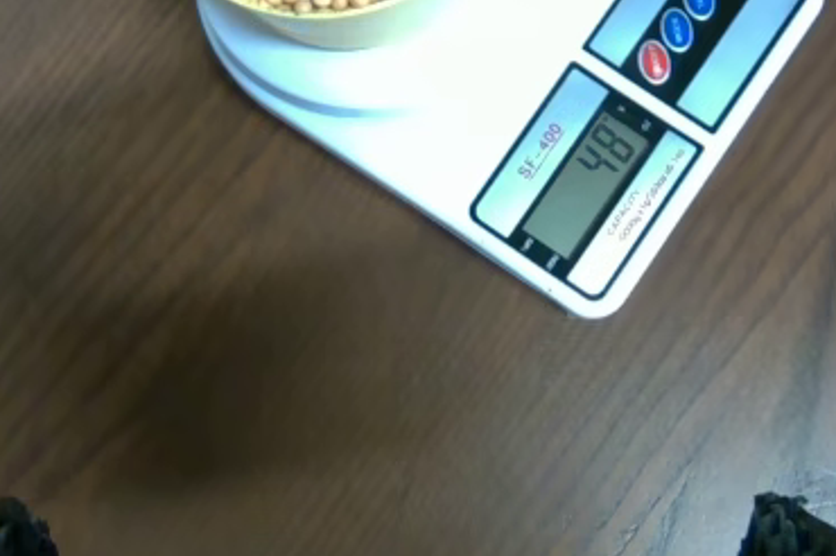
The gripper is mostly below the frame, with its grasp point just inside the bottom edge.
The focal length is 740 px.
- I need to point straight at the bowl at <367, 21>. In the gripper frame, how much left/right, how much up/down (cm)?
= left by 1.0; up by 4.8
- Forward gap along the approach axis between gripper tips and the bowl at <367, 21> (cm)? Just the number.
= 16.1
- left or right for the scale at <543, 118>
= right
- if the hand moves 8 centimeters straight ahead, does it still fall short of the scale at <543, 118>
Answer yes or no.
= yes
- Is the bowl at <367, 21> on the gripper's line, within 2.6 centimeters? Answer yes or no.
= no
